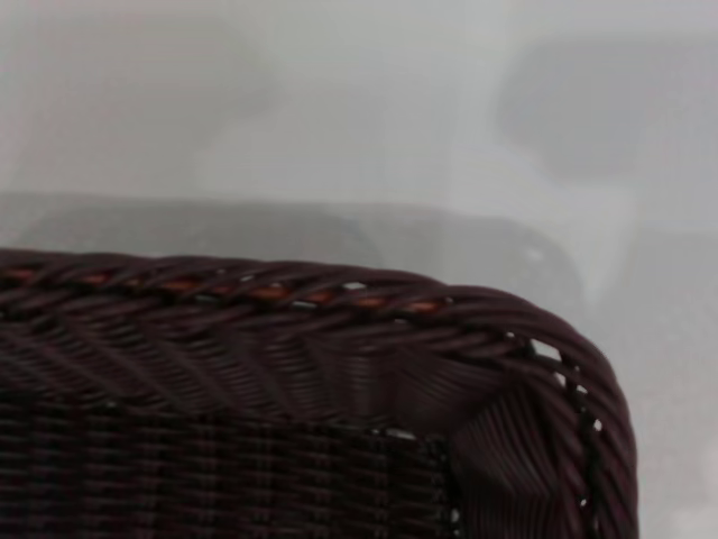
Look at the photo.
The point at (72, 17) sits 273mm from the camera.
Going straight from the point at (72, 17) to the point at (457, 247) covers 179mm.
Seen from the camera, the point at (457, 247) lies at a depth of 274mm.
